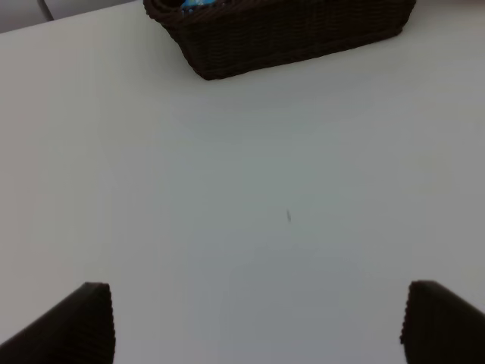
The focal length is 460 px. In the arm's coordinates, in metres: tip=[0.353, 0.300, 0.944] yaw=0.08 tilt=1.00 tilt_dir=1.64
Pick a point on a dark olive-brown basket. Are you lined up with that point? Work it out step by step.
Dark olive-brown basket: at (228, 38)
Spot straight below the gripper: below the picture
Error right in the picture ~ -0.017 m
Error up in the picture ~ 0.331 m
Picture right, in the arm's axes = (cos(yaw), sin(yaw)) = (cos(0.08), sin(0.08)) = (0.997, 0.080)
Picture up, in the arm's axes = (-sin(yaw), cos(yaw)) = (-0.080, 0.997)
Move = error right * picture right + error up * picture up = -0.017 * (0.997, 0.080) + 0.331 * (-0.080, 0.997) = (-0.043, 0.329) m
New position = tip + move = (0.353, 0.300) + (-0.043, 0.329) = (0.310, 0.629) m
Length of the move = sqrt((-0.043)**2 + 0.329**2) = 0.332 m
Lined up (within 0.02 m)? 0.332 >= 0.02, so no
